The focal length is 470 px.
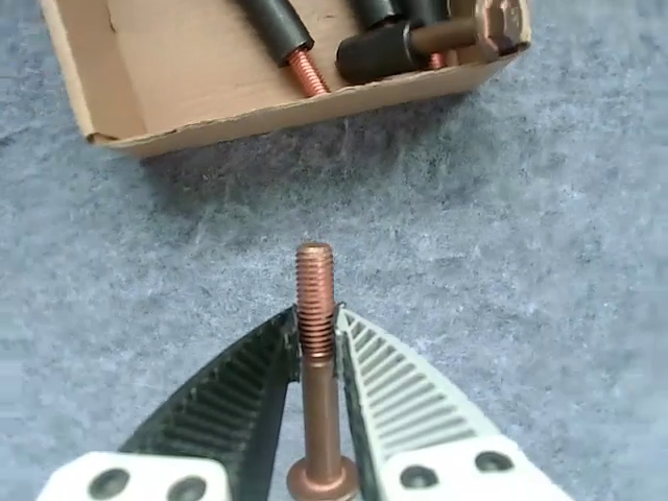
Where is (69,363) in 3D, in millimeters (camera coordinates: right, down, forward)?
(-116, 49, 207)

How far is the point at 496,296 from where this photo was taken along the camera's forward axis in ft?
0.709

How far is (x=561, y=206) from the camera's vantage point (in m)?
0.214

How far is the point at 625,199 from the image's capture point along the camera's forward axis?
21.6 centimetres

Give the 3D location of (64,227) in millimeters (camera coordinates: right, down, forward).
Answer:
(-116, -10, 204)

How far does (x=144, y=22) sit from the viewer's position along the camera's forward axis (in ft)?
0.650

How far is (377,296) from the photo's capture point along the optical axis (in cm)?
21.3

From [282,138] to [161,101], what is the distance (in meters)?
0.053

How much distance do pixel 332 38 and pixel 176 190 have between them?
94 mm

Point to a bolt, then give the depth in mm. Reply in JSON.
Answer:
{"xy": [315, 280], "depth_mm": 123}

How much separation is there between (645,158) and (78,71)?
0.232 meters

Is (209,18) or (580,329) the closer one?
(209,18)

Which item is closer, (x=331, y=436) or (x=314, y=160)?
(x=331, y=436)

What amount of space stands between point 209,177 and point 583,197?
0.168 meters

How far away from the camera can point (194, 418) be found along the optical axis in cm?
9.1

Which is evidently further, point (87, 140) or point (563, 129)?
point (563, 129)

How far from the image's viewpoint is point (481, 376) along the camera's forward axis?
0.219m

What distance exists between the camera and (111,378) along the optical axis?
0.209 m
